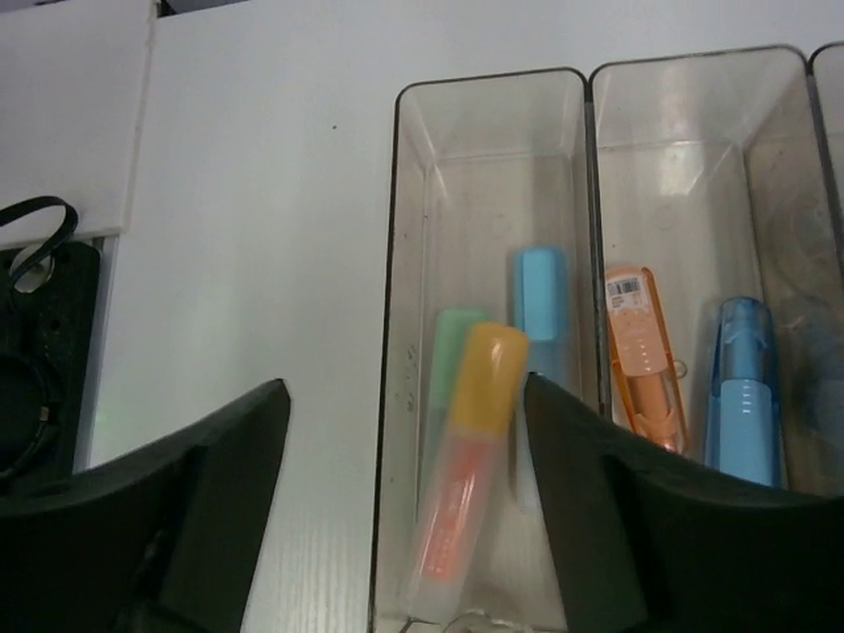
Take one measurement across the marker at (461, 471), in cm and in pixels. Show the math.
Actual span: about 2.3 cm
Opposite edges: (434, 464), (491, 480)
Apparent span = sqrt((491 - 434)^2 + (480 - 464)^2) = 59 px
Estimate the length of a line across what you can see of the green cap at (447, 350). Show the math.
Actual span: about 4.3 cm
Opposite edges: (428, 393), (467, 309)
Apparent span = sqrt((467 - 428)^2 + (393 - 309)^2) = 93 px
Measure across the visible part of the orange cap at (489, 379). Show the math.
Actual span: about 4.3 cm
Opposite edges: (477, 430), (502, 325)
Apparent span = sqrt((502 - 477)^2 + (430 - 325)^2) = 108 px
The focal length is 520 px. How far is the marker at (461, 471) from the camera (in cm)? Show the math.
Depth = focal length * actual span / apparent span = 520 * 2.3 / 59 = 20.3 cm
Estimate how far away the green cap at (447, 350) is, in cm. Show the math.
Depth = focal length * actual span / apparent span = 520 * 4.3 / 93 = 24.0 cm
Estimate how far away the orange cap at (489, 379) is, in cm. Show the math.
Depth = focal length * actual span / apparent span = 520 * 4.3 / 108 = 20.7 cm
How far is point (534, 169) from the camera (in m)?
0.261
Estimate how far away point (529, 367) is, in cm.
22.3
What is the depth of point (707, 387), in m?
0.220
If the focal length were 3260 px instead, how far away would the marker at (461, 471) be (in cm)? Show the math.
Depth = focal length * actual span / apparent span = 3260 * 2.3 / 59 = 127.1 cm
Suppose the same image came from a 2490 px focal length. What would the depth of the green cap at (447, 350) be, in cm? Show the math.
Depth = focal length * actual span / apparent span = 2490 * 4.3 / 93 = 115.1 cm
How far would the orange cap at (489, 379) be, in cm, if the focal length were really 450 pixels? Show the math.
Depth = focal length * actual span / apparent span = 450 * 4.3 / 108 = 17.9 cm
